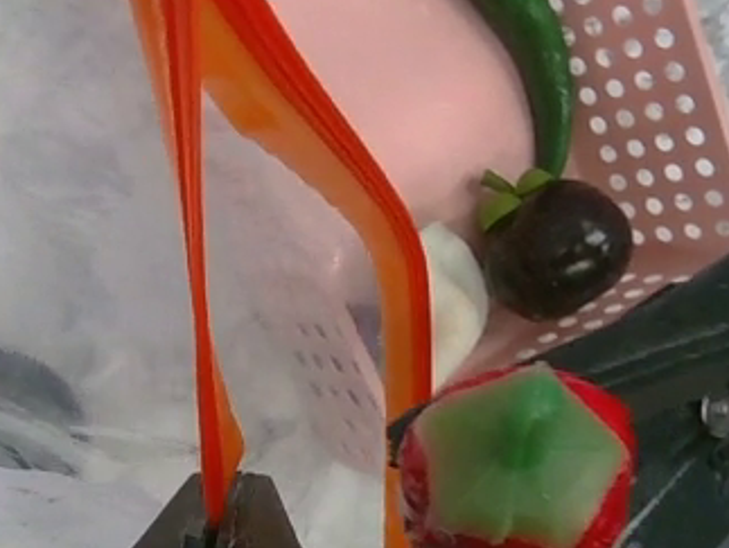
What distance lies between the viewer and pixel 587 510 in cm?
9.3

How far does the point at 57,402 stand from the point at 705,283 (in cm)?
26.1

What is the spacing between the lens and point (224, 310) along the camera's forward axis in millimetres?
363

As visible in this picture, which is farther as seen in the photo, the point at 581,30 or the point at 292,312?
the point at 581,30

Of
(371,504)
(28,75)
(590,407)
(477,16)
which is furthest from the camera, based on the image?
(477,16)

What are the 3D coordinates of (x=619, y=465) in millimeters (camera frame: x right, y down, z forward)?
(27, 20, 94)

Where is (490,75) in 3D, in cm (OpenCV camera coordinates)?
(5.8, -9.2, 43.7)

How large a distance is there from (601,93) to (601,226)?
0.08m

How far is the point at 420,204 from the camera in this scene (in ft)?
1.35

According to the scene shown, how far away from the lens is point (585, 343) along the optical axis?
13.1 centimetres

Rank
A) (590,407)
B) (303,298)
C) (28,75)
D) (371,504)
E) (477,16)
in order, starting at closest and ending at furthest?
(590,407), (28,75), (303,298), (371,504), (477,16)

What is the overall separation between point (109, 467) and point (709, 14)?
0.41 metres

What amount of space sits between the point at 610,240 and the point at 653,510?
180mm

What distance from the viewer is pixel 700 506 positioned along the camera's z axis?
0.51 metres

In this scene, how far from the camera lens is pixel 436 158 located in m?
0.42

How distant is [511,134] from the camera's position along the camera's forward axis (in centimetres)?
44.3

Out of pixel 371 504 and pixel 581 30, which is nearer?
pixel 371 504

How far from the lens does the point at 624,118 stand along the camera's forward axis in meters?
0.44

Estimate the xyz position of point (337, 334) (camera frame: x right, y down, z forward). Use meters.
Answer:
(-0.012, 0.025, 0.366)

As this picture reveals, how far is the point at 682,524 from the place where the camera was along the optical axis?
506 millimetres

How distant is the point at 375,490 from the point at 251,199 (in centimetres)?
14.4

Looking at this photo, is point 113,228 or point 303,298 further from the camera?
point 303,298

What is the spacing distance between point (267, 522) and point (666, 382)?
0.07m
